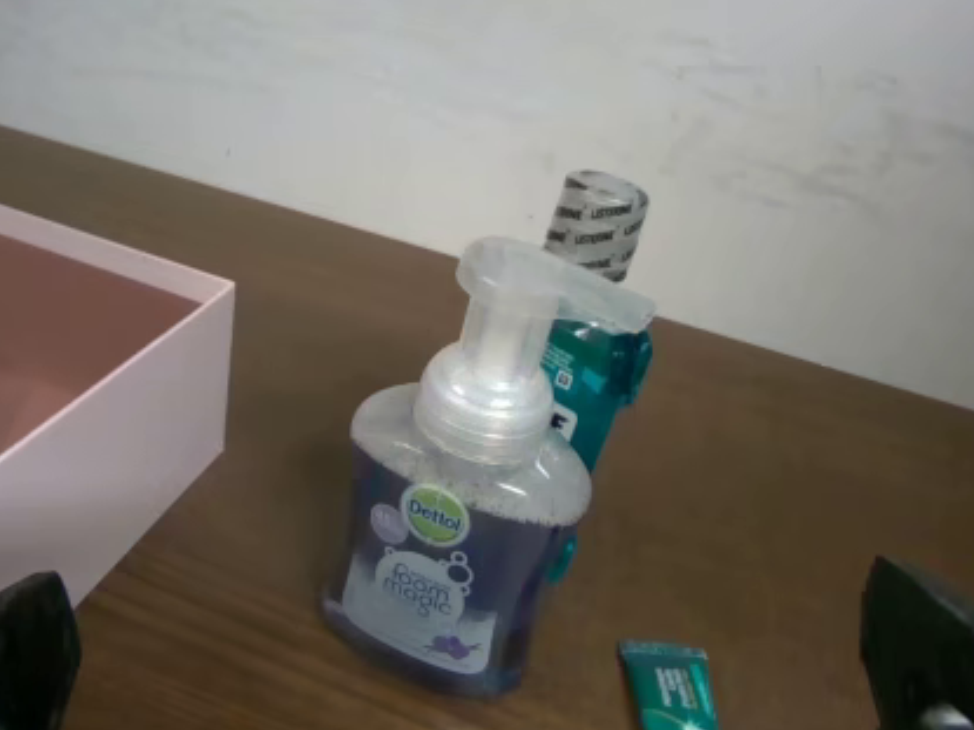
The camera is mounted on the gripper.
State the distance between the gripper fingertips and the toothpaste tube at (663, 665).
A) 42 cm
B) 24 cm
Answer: B
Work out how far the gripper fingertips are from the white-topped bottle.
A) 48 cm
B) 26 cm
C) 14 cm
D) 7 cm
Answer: C
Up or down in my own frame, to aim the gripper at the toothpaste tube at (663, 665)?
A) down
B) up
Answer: A
